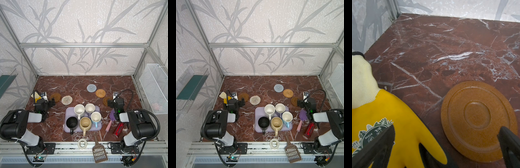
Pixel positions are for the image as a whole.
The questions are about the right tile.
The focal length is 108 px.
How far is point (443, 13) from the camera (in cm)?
41.6
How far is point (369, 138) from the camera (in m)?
0.124
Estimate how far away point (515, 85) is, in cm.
20.2
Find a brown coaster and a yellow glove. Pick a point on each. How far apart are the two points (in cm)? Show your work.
Brown coaster: pixel (477, 120), depth ≈ 15.9 cm
Yellow glove: pixel (372, 113), depth ≈ 14.2 cm
Offset across the image ≈ 14.4 cm
Depth offset = 15.9 - 14.2 = 1.7 cm
Distance = sqrt(offset across the image^2 + depth offset^2) = sqrt(14.4^2 + 1.7^2) = 14.5 cm
